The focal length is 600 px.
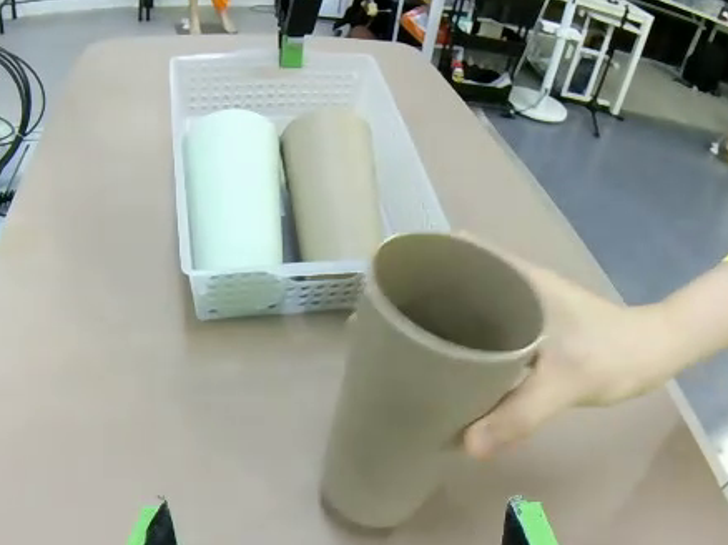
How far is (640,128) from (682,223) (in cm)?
104.6

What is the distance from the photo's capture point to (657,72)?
452.2 cm

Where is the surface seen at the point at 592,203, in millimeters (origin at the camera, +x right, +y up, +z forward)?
(994, 317, 2502)

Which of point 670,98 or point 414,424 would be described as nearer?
point 414,424

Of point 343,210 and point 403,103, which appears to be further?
point 403,103

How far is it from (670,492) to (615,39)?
3.694 metres

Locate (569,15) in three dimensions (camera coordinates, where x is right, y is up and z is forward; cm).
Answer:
(105.1, 134.4, 280.8)

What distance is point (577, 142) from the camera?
9.762 feet

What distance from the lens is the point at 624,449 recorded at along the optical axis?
0.434 metres

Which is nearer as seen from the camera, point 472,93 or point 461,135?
point 461,135

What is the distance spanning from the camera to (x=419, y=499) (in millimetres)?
323

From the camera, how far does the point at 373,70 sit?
614 millimetres

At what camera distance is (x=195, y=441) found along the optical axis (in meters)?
0.381

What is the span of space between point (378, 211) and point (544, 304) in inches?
10.27

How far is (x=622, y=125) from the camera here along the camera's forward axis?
3.327m

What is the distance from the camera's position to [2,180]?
2.625ft

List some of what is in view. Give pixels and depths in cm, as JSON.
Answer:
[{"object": "basket", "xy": [278, 281], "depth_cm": 43.8}]

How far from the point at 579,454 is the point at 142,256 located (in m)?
0.404
